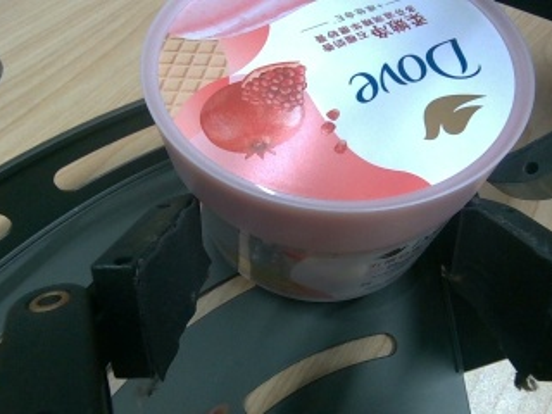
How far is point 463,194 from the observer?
6.8cm

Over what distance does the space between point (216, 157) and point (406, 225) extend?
1.47 inches

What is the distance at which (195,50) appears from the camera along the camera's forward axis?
82 mm

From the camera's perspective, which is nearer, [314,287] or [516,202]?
[314,287]

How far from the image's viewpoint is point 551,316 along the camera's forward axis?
0.210 ft

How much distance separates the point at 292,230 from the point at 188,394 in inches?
3.54

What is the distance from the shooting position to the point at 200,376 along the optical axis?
132 mm

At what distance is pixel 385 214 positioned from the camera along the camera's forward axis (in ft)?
0.210

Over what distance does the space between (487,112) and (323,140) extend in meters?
0.034

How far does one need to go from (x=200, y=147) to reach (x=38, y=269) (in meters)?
0.121

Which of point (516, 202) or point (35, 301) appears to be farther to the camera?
point (516, 202)

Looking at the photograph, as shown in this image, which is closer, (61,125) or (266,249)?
(266,249)

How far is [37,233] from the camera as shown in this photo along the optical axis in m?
0.157

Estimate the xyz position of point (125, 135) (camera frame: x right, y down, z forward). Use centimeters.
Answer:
(-6.0, -2.9, 15.4)

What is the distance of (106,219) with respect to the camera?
0.164m

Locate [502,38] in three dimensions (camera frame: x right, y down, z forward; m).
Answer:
(0.050, -0.037, 0.079)

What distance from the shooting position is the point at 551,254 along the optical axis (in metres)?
0.065

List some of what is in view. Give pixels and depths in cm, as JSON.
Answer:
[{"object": "black slotted rack", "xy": [33, 207], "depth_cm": 15.1}]
